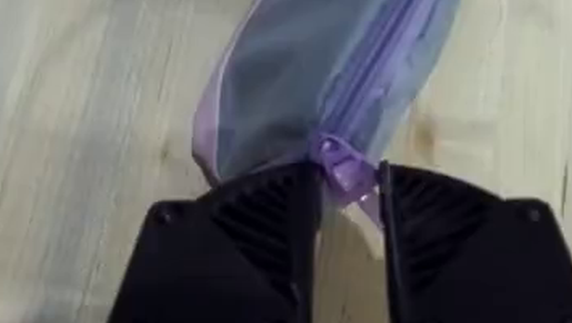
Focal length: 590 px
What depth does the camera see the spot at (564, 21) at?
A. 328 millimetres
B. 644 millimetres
A. 328 millimetres

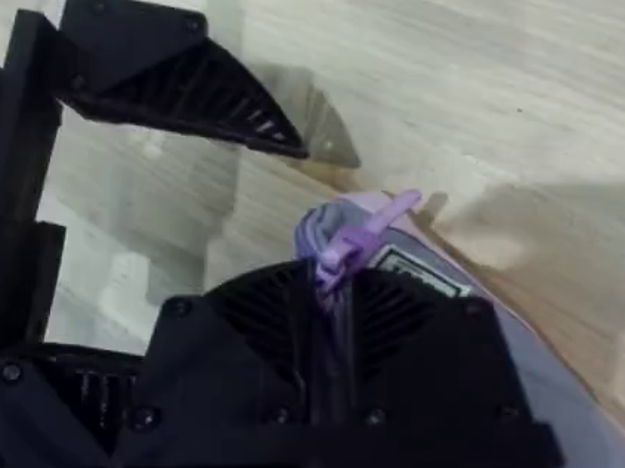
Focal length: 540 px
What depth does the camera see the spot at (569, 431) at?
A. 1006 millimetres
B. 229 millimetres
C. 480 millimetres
B. 229 millimetres

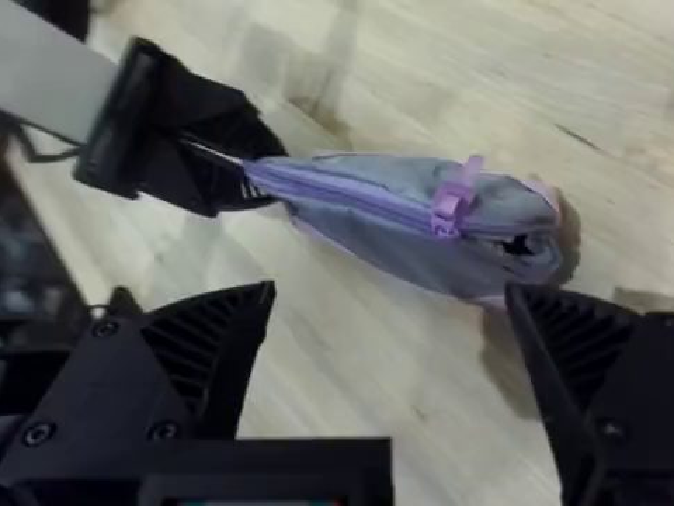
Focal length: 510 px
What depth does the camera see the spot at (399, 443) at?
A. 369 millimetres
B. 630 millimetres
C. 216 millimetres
A. 369 millimetres

